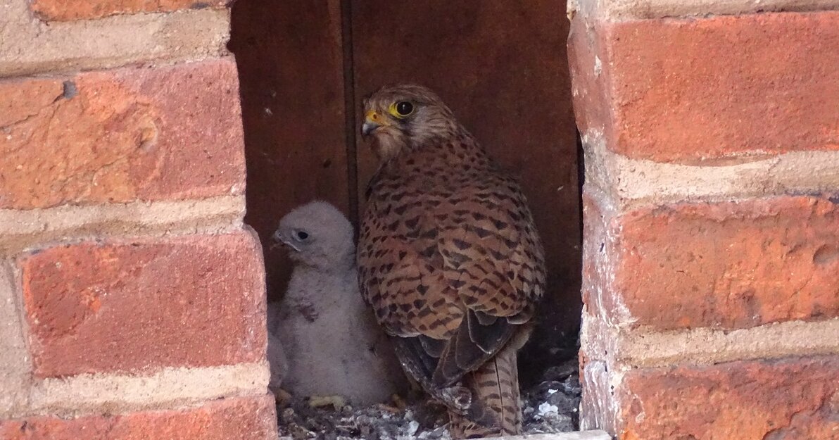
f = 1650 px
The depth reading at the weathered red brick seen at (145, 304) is 0.865 m.
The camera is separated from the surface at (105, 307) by 0.863 m.
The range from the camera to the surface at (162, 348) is 0.869 m.
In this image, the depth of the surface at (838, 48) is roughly 0.868 m.
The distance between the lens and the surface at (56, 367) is 0.862 m.
